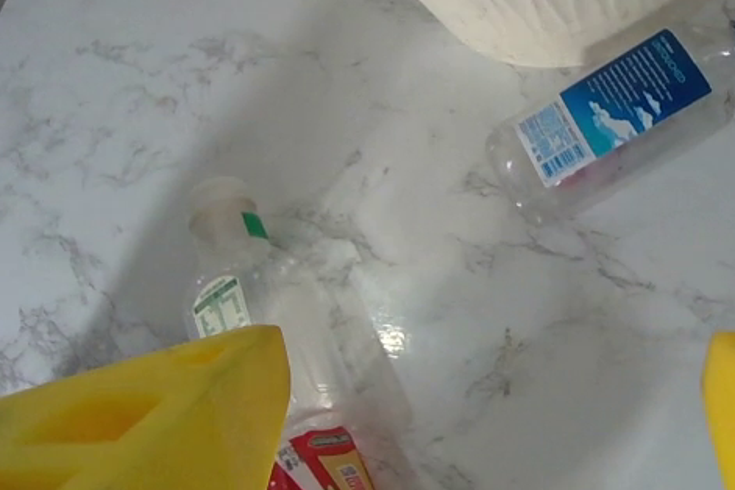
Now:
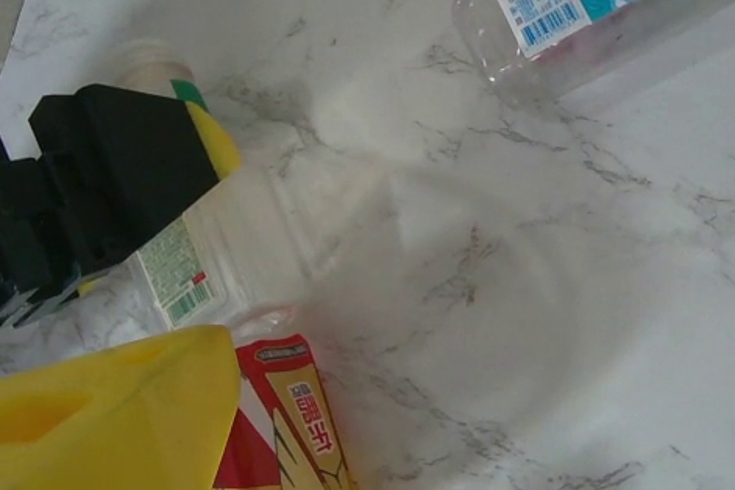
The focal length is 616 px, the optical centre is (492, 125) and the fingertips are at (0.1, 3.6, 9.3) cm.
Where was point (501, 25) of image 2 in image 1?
[525, 161]
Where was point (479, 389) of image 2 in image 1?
[516, 473]
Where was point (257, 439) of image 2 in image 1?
out of view
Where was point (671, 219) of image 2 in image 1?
[674, 318]
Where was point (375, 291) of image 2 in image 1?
[422, 386]
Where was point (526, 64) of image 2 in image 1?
[546, 191]
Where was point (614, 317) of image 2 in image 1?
[628, 405]
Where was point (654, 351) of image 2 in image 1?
[664, 435]
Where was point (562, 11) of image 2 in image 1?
[573, 150]
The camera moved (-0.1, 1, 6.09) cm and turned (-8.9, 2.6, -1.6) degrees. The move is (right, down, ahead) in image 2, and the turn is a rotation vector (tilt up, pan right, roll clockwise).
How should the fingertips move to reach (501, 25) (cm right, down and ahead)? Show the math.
Same point in image 1: (525, 161)
Lens distortion: small
Corrected for the turn = (525, 161) rotated by (8.9, -2.6, 1.6) degrees = (497, 66)
Shift in y = 66 - 25 = 41 px
Pixels from centre = 66 - 125 = -59 px
Depth = (focal length × move down - pixels from centre × move ahead) / shift = (616 × 1 - (-59) × 6.09) / 41 = (616 - (-359.31)) / 41 = 975.31 / 41 = 23.8 cm
Right of the camera = (x - centre x) × depth / focal length = (501 - 492) × 23.8 / 616 = 0.3 cm
Down from the camera = (y - centre y) × depth / focal length = (25 - 125) × 23.8 / 616 = -3.9 cm
From the fingertips = (right, down, depth) - fingertips = (0.3, -3.9, 23.8) - (0.1, 3.6, 9.3) = (0.2, -7.5, 14.5) cm
Between the fingers? no
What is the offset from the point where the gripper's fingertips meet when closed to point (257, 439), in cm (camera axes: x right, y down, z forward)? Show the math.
Same point in image 1: out of view, so can't triangulate
Estimated depth ≈ 22.4 cm
Right of the camera ≈ -8.7 cm
Down from the camera ≈ 11.5 cm
From the fingertips = (right, down, depth) - fingertips = (-8.7, 11.5, 22.4) - (0.1, 3.6, 9.3) = (-8.8, 7.9, 13.1) cm
Between the fingers? no
